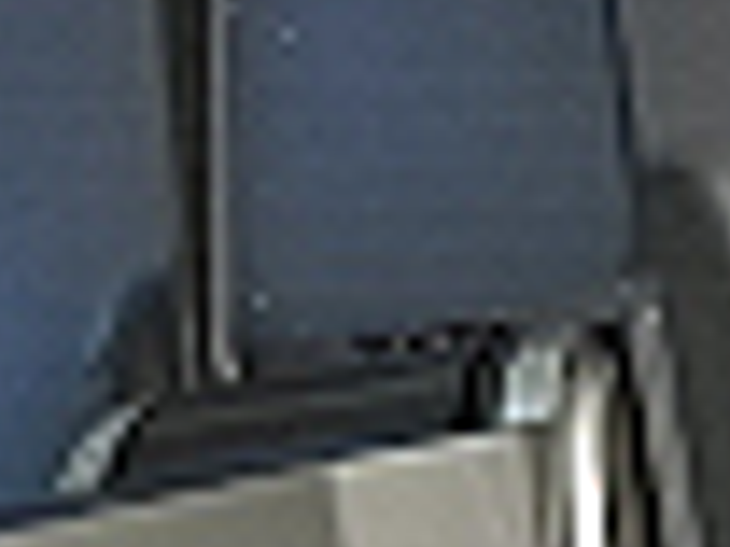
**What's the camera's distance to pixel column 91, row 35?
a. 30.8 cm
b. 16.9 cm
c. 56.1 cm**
c

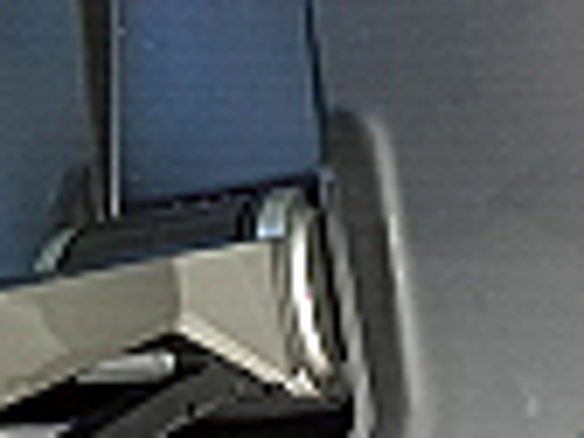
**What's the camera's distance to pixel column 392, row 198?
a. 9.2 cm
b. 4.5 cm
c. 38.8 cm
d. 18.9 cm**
c

